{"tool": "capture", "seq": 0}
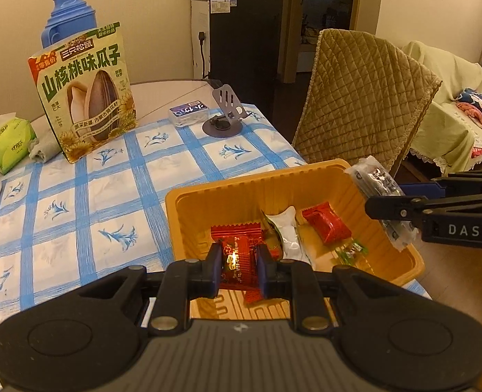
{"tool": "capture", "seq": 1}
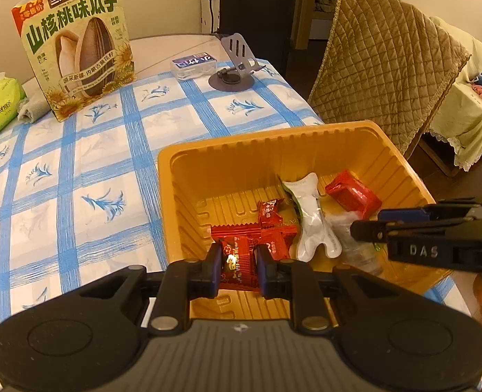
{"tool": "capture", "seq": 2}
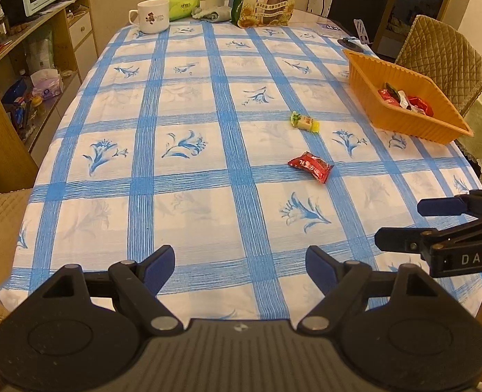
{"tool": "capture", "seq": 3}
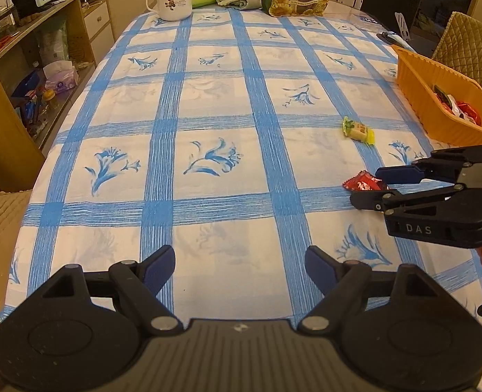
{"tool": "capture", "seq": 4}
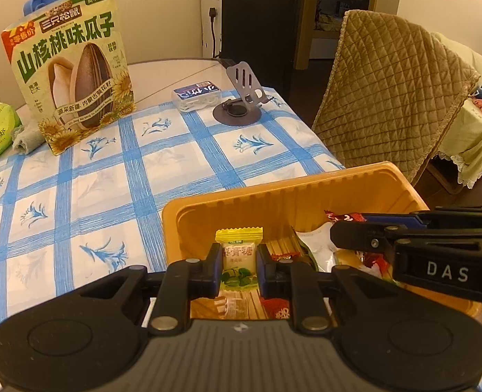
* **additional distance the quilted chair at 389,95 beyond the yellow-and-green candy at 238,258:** 17.7 in.
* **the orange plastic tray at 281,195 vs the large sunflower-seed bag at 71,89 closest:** The orange plastic tray.
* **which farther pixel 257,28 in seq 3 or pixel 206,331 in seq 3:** Pixel 257,28 in seq 3.
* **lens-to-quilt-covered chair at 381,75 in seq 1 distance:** 23.6 in.
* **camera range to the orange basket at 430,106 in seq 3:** 11.1 in.
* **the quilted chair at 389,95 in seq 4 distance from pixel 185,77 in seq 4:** 21.6 in.
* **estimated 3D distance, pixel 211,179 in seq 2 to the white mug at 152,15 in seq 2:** 19.7 in.
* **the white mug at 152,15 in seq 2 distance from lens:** 19.5 in.
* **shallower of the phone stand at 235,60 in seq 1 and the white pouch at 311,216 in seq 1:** The white pouch.
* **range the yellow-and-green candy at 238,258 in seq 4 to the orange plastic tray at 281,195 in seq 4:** 4.8 in.
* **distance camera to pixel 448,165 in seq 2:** 15.1 in.
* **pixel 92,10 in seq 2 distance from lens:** 38.3 in.
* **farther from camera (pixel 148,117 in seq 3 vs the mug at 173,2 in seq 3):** The mug at 173,2 in seq 3.
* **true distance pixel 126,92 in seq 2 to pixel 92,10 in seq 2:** 47.5 in.
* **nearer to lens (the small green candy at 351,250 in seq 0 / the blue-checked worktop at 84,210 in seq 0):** The small green candy.
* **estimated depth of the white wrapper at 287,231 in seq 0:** 13.1 in.
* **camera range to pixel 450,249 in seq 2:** 4.9 in.
